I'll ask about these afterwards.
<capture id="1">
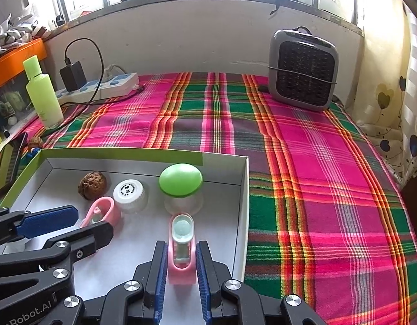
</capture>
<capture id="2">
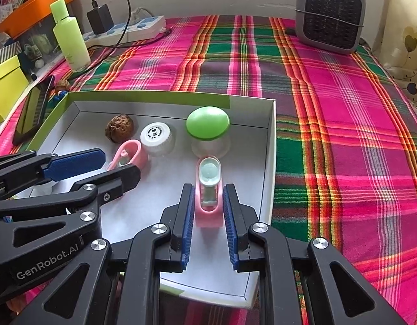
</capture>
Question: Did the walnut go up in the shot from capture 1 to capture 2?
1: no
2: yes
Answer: 2

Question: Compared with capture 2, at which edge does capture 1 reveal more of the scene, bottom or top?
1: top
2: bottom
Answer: 1

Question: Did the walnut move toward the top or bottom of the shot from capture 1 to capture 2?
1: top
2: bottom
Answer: 1

